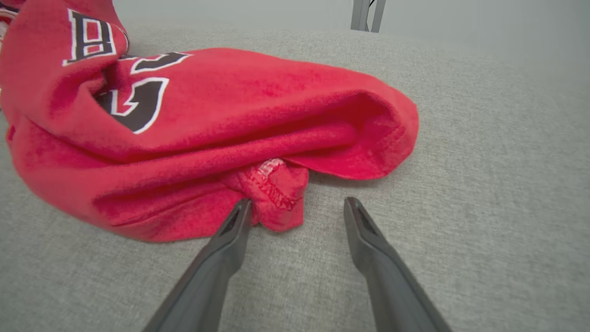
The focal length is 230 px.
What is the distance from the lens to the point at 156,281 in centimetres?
9.5

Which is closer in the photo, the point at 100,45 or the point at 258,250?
the point at 258,250

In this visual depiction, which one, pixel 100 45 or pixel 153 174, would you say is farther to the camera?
pixel 100 45

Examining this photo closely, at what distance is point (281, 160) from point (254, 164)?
0.012 m

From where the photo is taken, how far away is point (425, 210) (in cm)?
10.7

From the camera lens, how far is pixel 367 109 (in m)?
0.101

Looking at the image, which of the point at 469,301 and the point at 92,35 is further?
the point at 92,35

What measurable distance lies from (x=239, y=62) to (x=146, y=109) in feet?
0.186

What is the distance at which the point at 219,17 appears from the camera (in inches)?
23.23

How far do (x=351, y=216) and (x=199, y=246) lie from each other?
0.069m

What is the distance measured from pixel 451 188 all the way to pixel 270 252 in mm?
95

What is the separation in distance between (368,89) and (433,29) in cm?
56.6

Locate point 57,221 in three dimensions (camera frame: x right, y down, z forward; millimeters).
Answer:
(-123, 20, 113)

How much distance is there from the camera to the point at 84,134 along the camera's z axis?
0.091m

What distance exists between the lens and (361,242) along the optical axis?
3.15 inches

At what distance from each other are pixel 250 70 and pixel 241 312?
0.117m

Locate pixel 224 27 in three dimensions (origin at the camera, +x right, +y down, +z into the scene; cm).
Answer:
(-8.6, -19.2, 27.8)

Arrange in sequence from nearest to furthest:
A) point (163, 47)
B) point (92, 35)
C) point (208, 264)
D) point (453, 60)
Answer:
point (208, 264), point (92, 35), point (453, 60), point (163, 47)

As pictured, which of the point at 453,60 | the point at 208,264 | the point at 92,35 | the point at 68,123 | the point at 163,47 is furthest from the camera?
the point at 163,47

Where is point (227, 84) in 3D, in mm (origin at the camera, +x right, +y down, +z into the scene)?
(-36, -52, 120)

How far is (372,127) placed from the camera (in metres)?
0.105

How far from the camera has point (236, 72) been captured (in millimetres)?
122

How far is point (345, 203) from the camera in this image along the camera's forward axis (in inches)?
3.99
